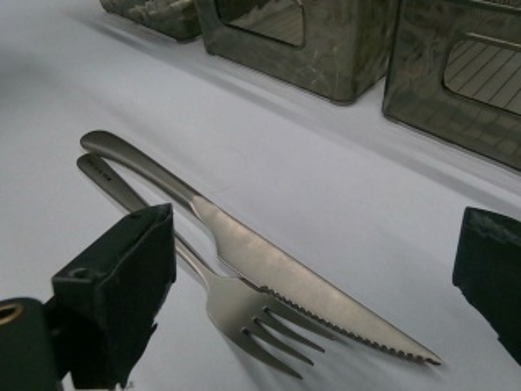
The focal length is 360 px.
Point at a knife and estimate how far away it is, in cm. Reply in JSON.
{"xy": [249, 254], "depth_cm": 16.3}
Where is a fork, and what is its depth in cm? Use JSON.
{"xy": [244, 308], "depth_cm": 14.5}
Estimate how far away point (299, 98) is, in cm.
24.6
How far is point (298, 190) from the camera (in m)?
0.19
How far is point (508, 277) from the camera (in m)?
0.07
